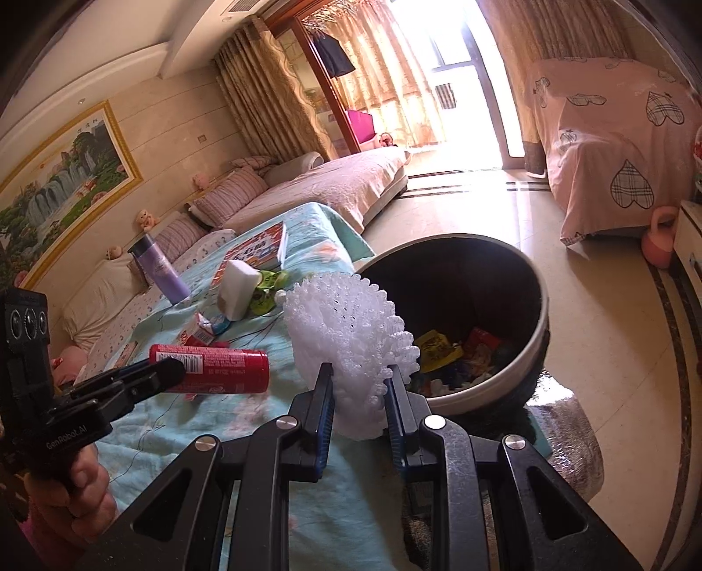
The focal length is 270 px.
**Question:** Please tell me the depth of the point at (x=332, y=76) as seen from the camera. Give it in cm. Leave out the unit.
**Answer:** 231.5

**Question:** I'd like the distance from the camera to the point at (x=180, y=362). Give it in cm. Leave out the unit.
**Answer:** 14.4

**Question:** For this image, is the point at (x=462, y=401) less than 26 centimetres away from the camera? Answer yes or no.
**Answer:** yes

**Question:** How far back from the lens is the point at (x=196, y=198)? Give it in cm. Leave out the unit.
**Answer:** 214.7

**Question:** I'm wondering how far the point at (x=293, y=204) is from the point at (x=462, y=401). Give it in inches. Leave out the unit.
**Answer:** 58.5

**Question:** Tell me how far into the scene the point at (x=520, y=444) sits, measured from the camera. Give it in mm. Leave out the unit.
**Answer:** 62

